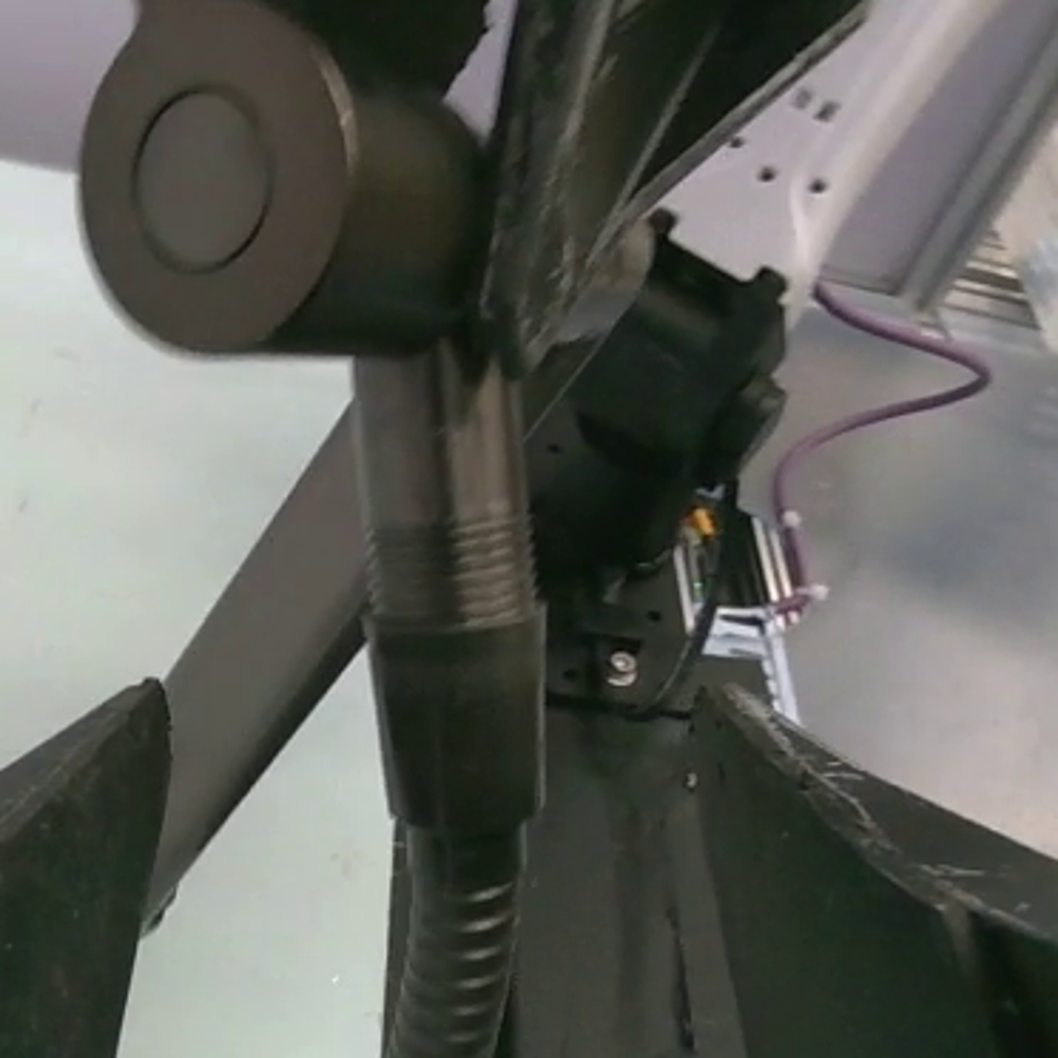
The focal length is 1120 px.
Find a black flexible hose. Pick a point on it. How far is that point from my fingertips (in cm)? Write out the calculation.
Where the fingertips would meet: pixel (428, 710), depth ≈ 14.9 cm
Black flexible hose: pixel (467, 880), depth ≈ 13.3 cm
Forward = object depth − fingertip depth = 13.3 − 14.9 = -1.6 cm
Right of the fingertips ≈ 0.5 cm
Down from the fingertips ≈ 1.9 cm
Straight-line distance = √(forward² + right² + down²) = √((-1.6)² + 0.5² + 1.9²) = 2.5 cm
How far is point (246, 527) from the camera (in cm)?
48.4
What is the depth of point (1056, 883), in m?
0.081
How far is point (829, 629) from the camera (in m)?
0.515
